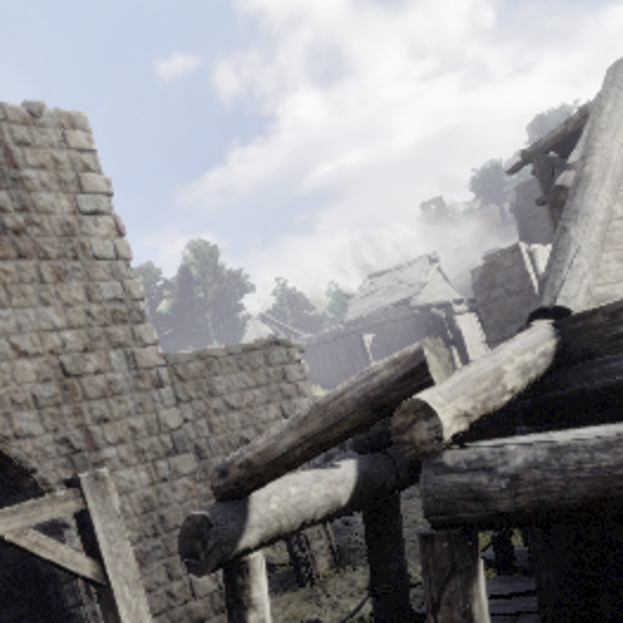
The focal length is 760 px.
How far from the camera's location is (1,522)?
204 inches

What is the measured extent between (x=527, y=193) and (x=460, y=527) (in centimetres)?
4191

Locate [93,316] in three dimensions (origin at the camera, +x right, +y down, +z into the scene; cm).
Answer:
(-380, 7, 1282)

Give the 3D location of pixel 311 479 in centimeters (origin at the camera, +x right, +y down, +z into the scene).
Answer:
(-3, 175, 783)

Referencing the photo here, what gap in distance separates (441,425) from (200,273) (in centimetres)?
6796

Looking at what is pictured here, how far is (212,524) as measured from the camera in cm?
652

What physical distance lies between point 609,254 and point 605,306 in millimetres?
2696

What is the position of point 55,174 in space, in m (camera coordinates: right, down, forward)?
(-4.57, -2.42, 13.32)

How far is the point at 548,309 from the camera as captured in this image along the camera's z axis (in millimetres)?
7774

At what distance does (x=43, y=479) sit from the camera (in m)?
10.8

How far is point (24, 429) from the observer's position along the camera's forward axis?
35.7ft

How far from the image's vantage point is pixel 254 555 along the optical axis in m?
6.91

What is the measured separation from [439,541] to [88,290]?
30.0 ft

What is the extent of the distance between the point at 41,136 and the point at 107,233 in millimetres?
2023

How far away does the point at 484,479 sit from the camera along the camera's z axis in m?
5.16

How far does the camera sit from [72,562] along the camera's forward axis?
18.1ft

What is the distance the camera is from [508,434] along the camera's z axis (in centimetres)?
1111
